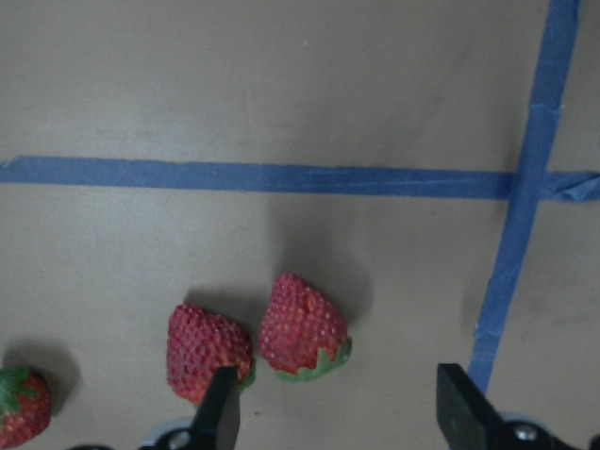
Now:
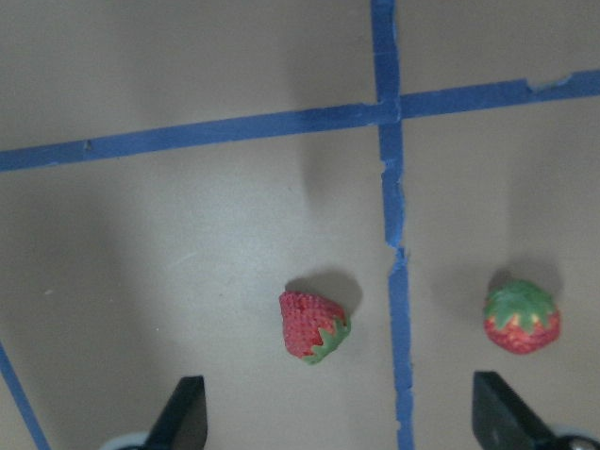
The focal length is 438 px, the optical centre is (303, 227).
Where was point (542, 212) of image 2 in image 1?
[34, 297]
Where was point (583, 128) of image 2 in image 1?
[49, 216]
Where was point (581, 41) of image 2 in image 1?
[18, 122]
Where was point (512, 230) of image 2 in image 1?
[8, 312]
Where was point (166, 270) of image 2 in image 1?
out of view
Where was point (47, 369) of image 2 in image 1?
out of view
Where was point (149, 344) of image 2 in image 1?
out of view
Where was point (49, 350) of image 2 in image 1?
out of view
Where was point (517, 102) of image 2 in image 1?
out of view
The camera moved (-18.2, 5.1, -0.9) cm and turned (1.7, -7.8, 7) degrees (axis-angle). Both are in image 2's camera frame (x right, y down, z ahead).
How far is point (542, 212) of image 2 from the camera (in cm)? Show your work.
Same point in image 1: (34, 297)
Lens distortion: small
With the camera's turn undone = (34, 297) rotated by (-1.7, 7.8, -7) degrees = (119, 332)
Parallax in x = 119 - 542 = -423 px
Pixels from centre = 119 - 303 = -184 px
Depth = (focal length * move right - pixels from centre * move ahead) / parallax = (438 * (-18.2) - (-184) * (-0.9)) / (-423) = (-7971.6 - 165.6) / (-423) = -8137.2 / (-423) = 19.2 cm
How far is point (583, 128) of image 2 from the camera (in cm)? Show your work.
Same point in image 1: (49, 216)
Lens distortion: small
With the camera's turn undone = (49, 216) rotated by (-1.7, 7.8, -7) degrees = (124, 255)
Parallax in x = 124 - 583 = -459 px
Pixels from centre = 124 - 303 = -179 px
Depth = (focal length * move right - pixels from centre * move ahead) / parallax = (438 * (-18.2) - (-179) * (-0.9)) / (-459) = (-7971.6 - 161.1) / (-459) = -8132.7 / (-459) = 17.7 cm
